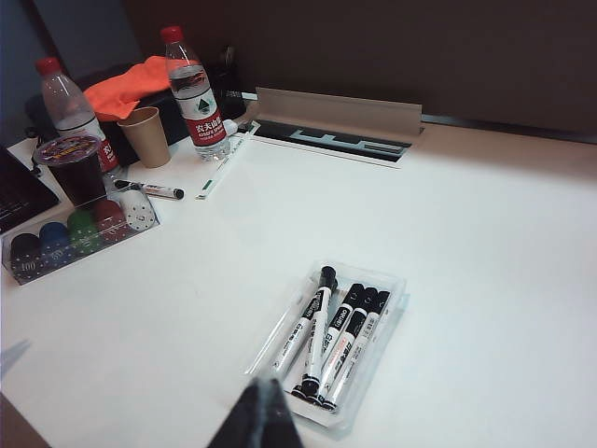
Confirm or deny: the bottle at (x=189, y=83) is wider than 14 cm. Answer yes or no.
No.
What's the depth to the bottle at (x=189, y=83)?
~70.0 cm.
length the bottle at (x=189, y=83) please
~22.4 cm.
